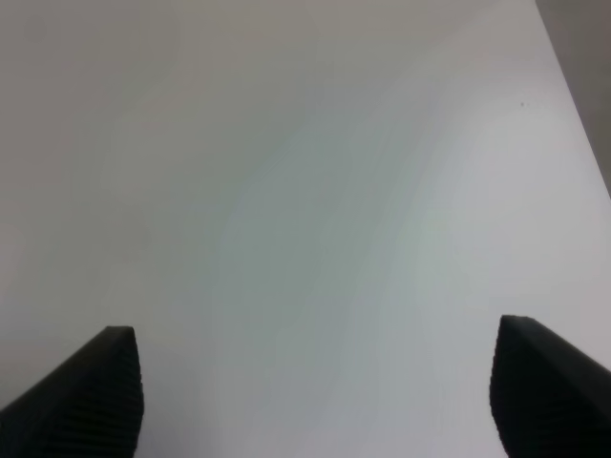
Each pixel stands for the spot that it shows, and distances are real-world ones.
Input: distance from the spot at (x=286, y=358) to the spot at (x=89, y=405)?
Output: ~224 millimeters
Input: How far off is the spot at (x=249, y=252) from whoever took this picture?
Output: ~345 millimeters
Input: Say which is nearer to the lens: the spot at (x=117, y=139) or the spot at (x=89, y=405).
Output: the spot at (x=89, y=405)
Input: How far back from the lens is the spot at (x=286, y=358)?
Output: ~314 millimeters
